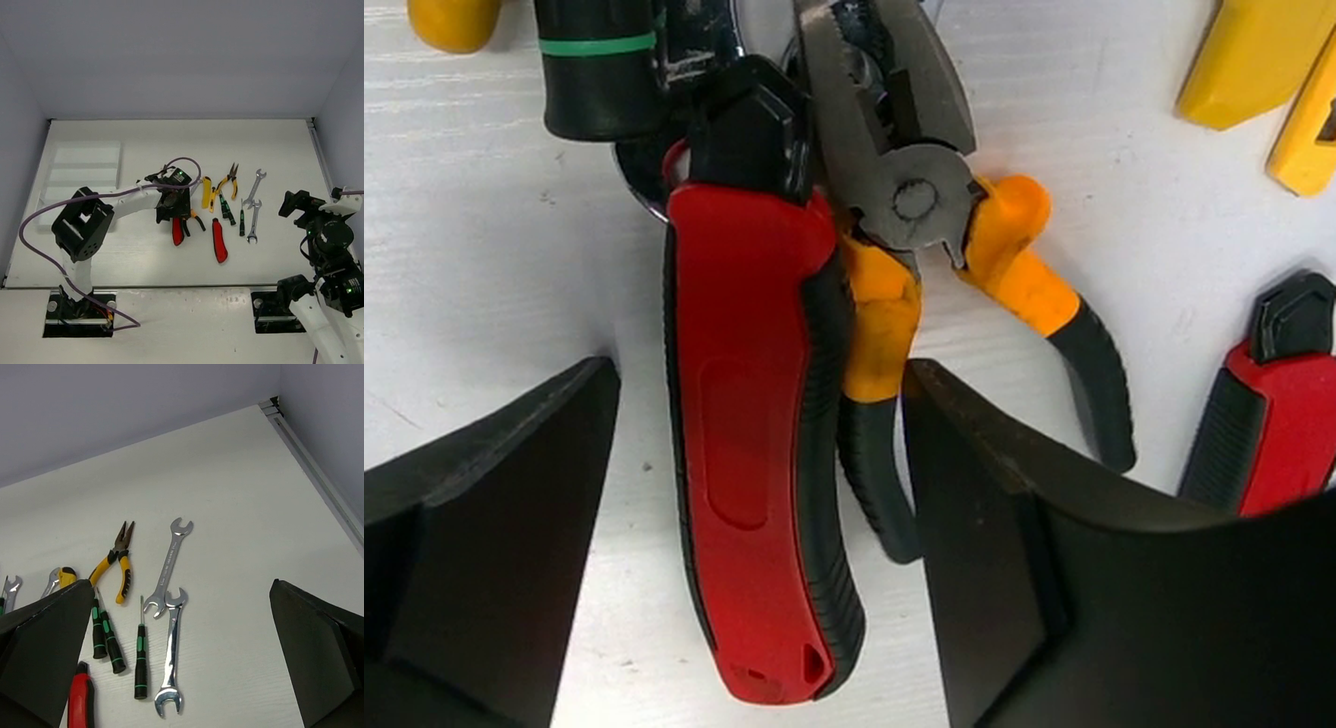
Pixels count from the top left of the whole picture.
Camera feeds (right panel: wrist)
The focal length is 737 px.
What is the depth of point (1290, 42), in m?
0.13
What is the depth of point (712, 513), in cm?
14.4
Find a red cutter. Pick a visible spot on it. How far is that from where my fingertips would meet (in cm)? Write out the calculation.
Where the fingertips would meet: at (755, 373), depth ≈ 14.9 cm
Red cutter: at (752, 447), depth ≈ 13.1 cm
Ahead = object depth - fingertip depth = 13.1 - 14.9 = -1.8 cm
Right of the fingertips ≈ 0.0 cm
Down from the fingertips ≈ 1.1 cm
Distance = √(ahead² + right² + down²) = √((-1.8)² + 0.0² + 1.1²) = 2.1 cm
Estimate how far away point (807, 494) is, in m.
0.14
